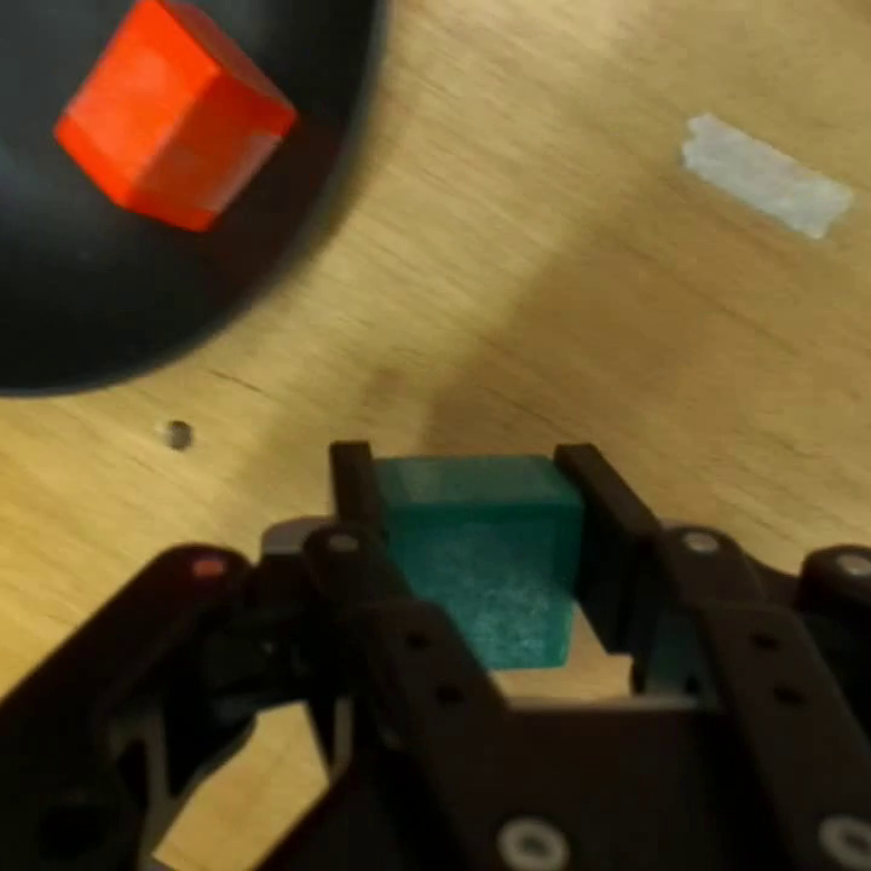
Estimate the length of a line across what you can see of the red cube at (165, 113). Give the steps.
Actual size ≈ 4.5 cm
Edge pixels: (99, 60), (249, 180)
Apparent size = √((249 − 99)² + (180 − 60)²) = 192 px
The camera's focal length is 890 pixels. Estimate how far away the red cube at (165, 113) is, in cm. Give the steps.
Distance from the camera = focal length × actual size / apparent size = 890 × 4.5 / 192 = 20.9 cm
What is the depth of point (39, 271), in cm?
24.4
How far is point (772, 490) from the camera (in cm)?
23.6
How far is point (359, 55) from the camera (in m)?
0.187
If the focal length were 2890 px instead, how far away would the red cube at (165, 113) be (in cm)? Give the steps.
Distance from the camera = focal length × actual size / apparent size = 2890 × 4.5 / 192 = 67.7 cm
